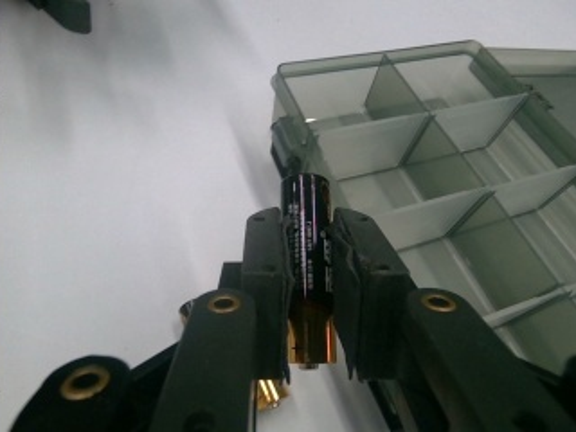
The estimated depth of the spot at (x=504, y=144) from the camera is 23 centimetres.
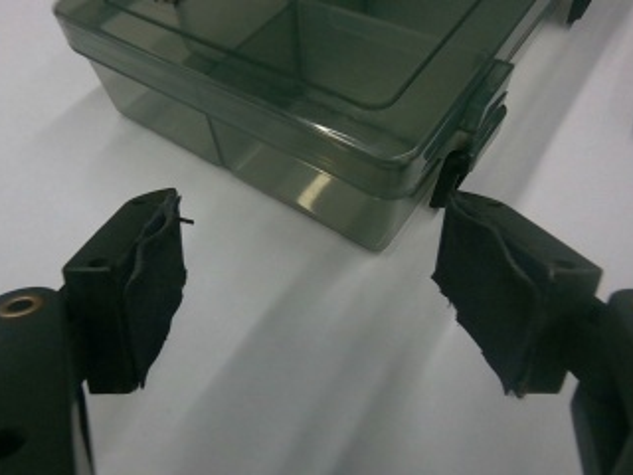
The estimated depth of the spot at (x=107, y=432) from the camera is 11 centimetres.
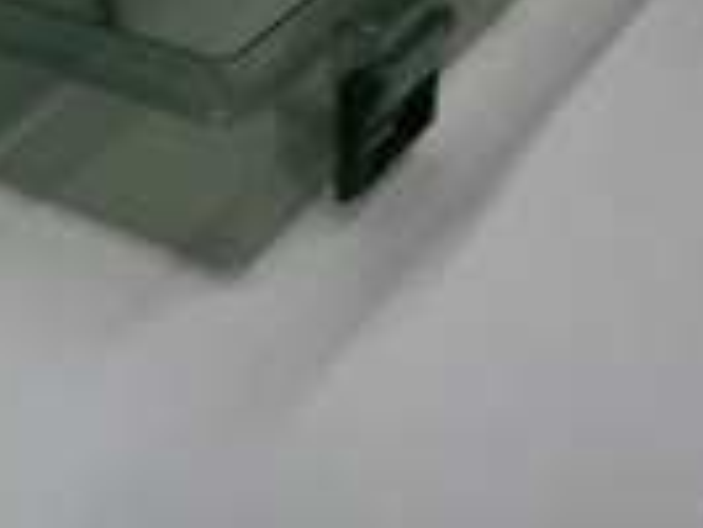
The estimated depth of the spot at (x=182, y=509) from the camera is 16 centimetres.
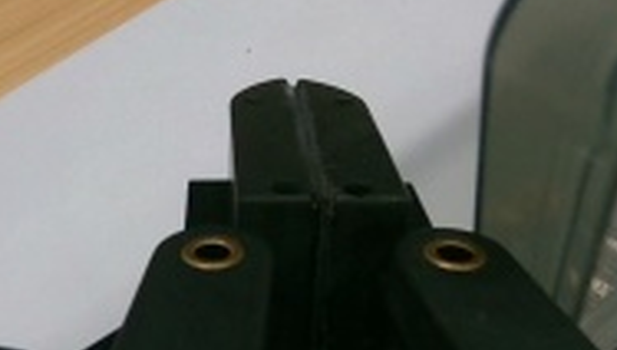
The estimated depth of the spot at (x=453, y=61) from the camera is 26 centimetres.
